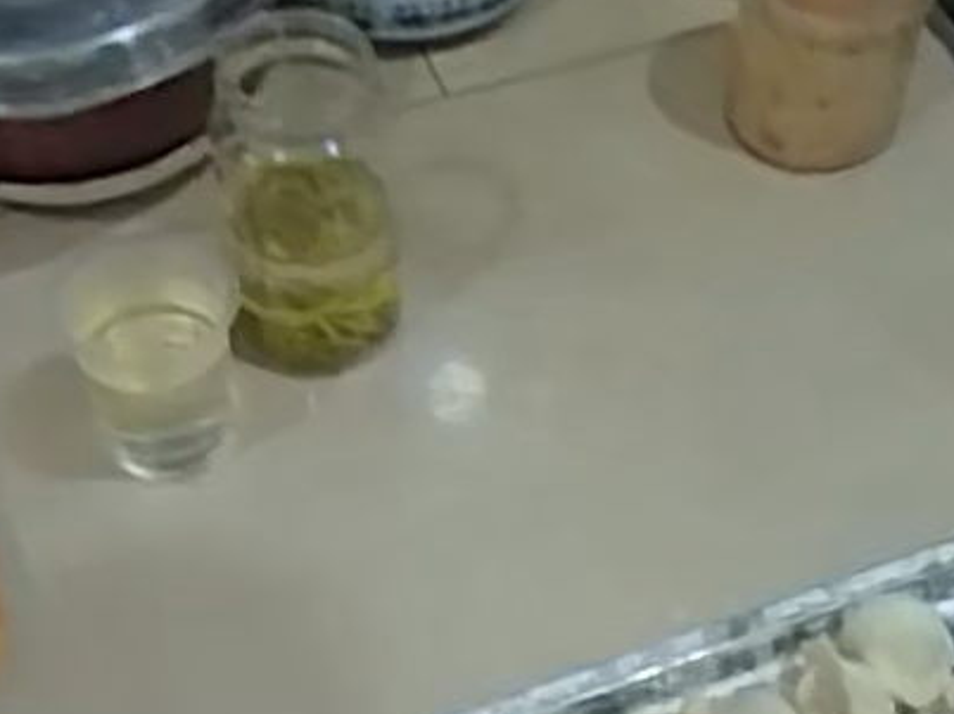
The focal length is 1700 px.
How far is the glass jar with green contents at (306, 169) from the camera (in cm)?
67.4
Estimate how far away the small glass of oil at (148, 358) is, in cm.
67.1
